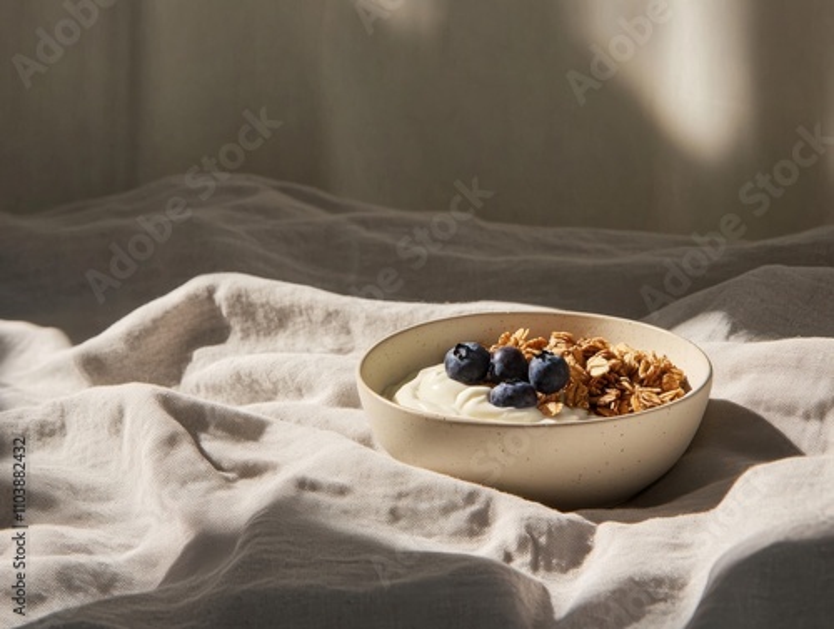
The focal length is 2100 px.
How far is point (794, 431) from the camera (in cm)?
94.8
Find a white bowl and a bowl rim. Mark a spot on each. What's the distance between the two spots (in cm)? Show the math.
White bowl: pixel (534, 447), depth ≈ 89.0 cm
Bowl rim: pixel (529, 426), depth ≈ 88.5 cm
Gap in the image plane ≈ 1.0 cm
Depth gap = 89.0 - 88.5 = 0.5 cm
Total distance = √(gap in the image plane² + depth gap²) = √(1.0² + 0.5²) = 1.1 cm
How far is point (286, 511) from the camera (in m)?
0.861
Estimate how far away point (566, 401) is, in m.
0.922
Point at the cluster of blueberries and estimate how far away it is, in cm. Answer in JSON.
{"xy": [507, 372], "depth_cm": 93.1}
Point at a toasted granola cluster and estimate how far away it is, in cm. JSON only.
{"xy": [602, 374], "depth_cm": 93.0}
